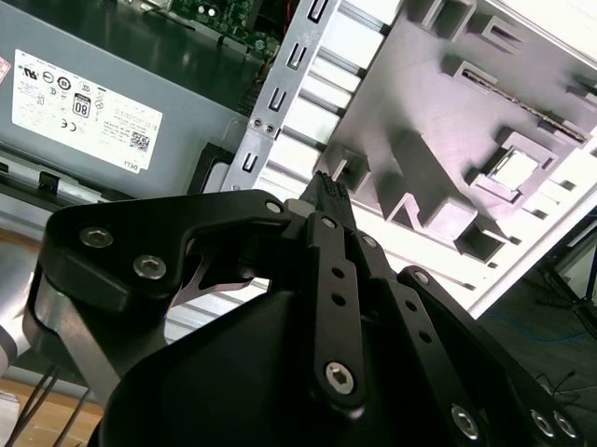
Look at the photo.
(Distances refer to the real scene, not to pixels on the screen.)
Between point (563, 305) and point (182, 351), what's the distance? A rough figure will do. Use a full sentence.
The actual distance between point (563, 305) and point (182, 351) is close to 1.97 metres.
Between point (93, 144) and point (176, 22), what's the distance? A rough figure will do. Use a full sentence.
The actual distance between point (93, 144) and point (176, 22) is close to 0.16 metres.
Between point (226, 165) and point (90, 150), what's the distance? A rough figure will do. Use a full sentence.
The actual distance between point (226, 165) and point (90, 150) is close to 0.08 metres.
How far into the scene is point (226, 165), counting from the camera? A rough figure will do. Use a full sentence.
Point (226, 165) has a depth from the camera of 0.20 metres.
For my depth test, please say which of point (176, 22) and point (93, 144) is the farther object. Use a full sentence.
Of point (176, 22) and point (93, 144), the more distant from the viewpoint is point (176, 22).
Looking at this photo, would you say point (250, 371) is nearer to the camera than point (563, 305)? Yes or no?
Yes
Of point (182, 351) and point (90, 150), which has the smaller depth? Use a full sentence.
Between point (182, 351) and point (90, 150), the one closer to the camera is point (182, 351).
